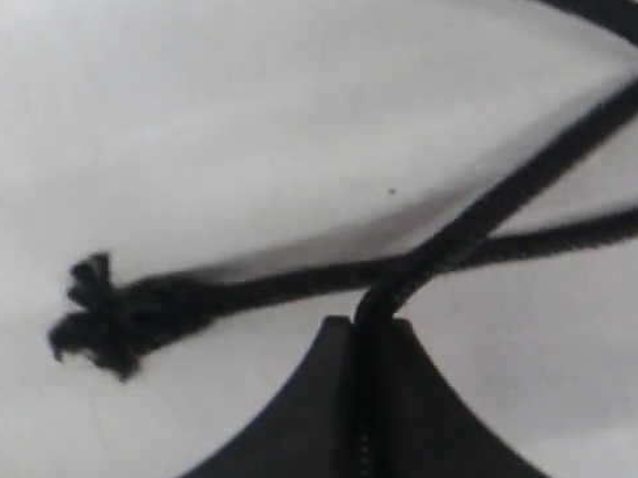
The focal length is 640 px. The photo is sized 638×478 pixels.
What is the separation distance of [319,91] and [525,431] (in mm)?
98

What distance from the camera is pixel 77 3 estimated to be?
0.417ft

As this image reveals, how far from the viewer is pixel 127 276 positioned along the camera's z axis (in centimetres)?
15.1

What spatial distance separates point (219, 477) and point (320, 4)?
9.0 centimetres

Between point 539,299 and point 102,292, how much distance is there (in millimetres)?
99

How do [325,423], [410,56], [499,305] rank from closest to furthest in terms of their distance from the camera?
[325,423]
[410,56]
[499,305]

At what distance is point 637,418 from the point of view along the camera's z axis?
15.8 centimetres

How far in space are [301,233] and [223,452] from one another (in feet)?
0.243

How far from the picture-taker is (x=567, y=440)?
0.532 feet

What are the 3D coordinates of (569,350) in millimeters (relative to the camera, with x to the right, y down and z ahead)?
(59, 26, 151)

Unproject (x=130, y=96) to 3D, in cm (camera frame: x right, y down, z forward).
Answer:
(-3.9, -2.9, 13.4)

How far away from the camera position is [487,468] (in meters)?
0.071

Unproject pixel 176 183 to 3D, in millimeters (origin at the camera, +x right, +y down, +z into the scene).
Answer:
(-31, -12, 141)

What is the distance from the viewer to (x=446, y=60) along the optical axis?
4.95 inches

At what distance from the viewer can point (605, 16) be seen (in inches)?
4.60

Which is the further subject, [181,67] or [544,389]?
[544,389]

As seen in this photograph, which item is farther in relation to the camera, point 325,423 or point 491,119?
point 491,119

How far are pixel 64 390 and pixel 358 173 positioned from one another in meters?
0.092

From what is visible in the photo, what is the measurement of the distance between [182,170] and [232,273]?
0.085 ft

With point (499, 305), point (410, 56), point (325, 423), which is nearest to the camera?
point (325, 423)

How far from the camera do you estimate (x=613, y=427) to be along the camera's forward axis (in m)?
0.159

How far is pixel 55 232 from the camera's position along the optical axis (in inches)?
5.82

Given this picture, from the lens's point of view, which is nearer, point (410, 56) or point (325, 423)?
point (325, 423)
